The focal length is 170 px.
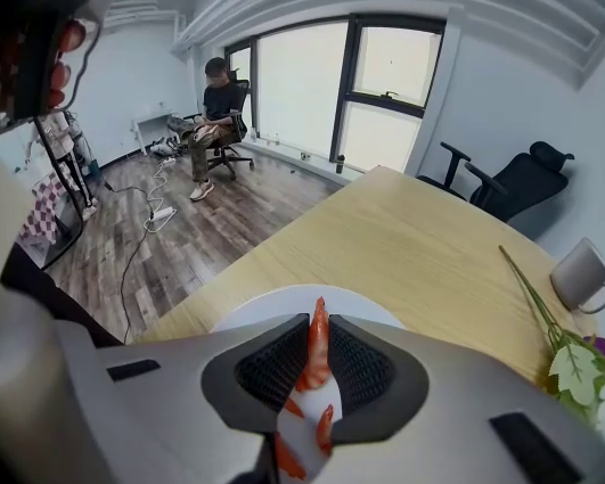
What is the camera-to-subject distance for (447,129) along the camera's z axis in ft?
2.903

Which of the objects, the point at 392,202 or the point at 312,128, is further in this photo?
the point at 312,128

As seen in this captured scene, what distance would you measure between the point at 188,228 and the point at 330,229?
143.6cm

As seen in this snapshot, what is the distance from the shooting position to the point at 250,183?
5.761 feet

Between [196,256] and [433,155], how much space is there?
195.5cm

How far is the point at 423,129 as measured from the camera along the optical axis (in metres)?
1.001

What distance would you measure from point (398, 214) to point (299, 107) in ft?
8.062

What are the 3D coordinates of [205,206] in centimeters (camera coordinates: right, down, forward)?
(-88.7, -31.2, 146.0)

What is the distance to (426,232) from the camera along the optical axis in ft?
0.615

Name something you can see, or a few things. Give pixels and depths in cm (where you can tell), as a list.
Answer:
- shrimp (320, 326)
- white plate (260, 305): 12.4 cm

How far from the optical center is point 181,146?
2.425m

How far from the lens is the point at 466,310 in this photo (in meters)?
0.114

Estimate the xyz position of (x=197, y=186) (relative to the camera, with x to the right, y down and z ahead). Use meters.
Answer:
(-1.031, -0.529, 1.512)

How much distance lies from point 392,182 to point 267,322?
1.020 feet

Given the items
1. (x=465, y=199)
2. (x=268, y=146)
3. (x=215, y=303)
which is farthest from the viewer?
(x=268, y=146)

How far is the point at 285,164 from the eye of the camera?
213.9cm

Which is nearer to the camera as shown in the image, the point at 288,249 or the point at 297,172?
the point at 288,249

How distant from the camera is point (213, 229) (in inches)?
50.02
